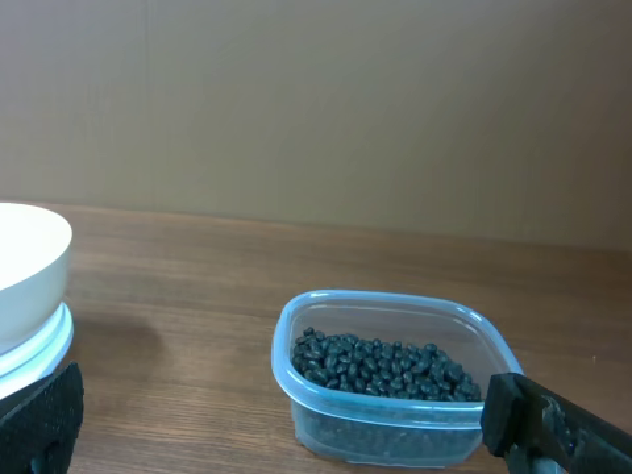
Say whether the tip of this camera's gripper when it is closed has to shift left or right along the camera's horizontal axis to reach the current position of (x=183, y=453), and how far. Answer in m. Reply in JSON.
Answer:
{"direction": "left", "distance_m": 0.082}

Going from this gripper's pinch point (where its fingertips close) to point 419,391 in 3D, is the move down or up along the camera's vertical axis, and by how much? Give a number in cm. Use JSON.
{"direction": "down", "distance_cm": 6.6}

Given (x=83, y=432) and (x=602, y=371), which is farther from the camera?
(x=602, y=371)

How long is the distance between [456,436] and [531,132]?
0.46m

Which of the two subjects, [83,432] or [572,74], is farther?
[572,74]

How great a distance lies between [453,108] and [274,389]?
1.396 feet

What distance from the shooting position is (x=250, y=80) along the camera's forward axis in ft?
1.81

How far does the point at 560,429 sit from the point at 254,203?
56.9 cm

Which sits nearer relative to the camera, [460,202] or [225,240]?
[225,240]

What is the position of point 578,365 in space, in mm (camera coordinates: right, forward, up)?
(242, 406, -119)

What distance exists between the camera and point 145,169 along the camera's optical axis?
600 millimetres

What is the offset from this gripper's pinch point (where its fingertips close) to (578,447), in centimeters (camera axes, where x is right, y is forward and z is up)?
(4.9, -2.3, 0.1)

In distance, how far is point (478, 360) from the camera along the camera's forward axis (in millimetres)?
319

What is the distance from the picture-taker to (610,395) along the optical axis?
37.5 centimetres

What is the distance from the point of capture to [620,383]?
390 mm

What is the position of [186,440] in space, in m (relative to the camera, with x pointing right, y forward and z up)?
(-0.089, 0.288, -0.140)

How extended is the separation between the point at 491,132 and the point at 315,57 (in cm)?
25.4

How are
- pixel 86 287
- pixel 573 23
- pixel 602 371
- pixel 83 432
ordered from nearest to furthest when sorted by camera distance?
pixel 83 432 < pixel 602 371 < pixel 86 287 < pixel 573 23

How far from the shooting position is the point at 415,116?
1.875 ft

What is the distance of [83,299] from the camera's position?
0.41m

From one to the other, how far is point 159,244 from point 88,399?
0.25 m

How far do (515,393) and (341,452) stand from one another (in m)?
0.22

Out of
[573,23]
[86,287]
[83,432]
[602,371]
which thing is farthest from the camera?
[573,23]

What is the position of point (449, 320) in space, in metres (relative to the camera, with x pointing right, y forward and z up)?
(0.103, 0.338, -0.065)

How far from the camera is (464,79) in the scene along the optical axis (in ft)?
1.81

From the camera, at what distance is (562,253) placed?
0.62 m

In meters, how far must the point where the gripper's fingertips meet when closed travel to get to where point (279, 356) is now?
0.18
